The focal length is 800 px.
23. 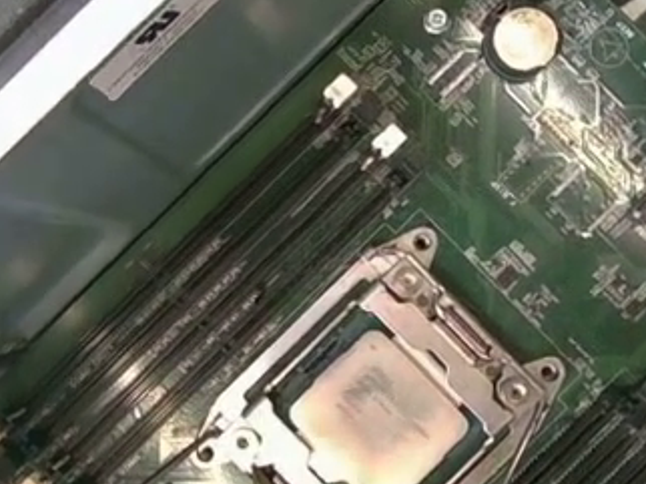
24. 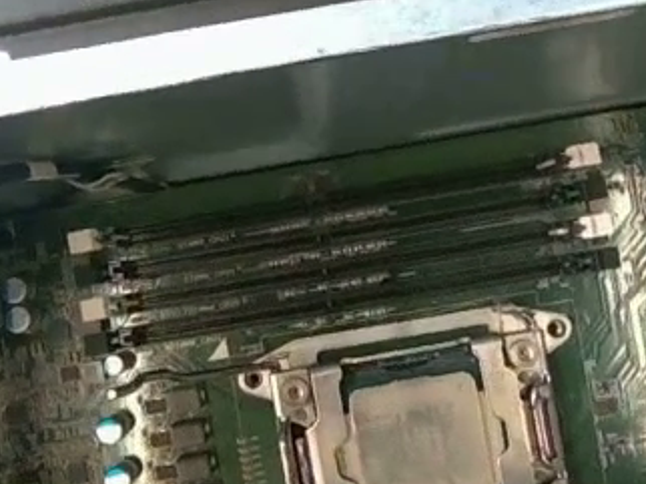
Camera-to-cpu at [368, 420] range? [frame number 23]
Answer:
It's about 23.9 cm away.
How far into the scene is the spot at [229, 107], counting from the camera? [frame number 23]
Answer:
22.0 cm or so.
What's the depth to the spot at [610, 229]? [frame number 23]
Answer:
Its depth is about 25.0 cm.
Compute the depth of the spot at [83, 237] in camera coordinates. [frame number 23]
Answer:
About 21.3 cm from the camera.
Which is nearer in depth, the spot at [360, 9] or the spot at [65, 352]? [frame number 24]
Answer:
The spot at [360, 9] is nearer.
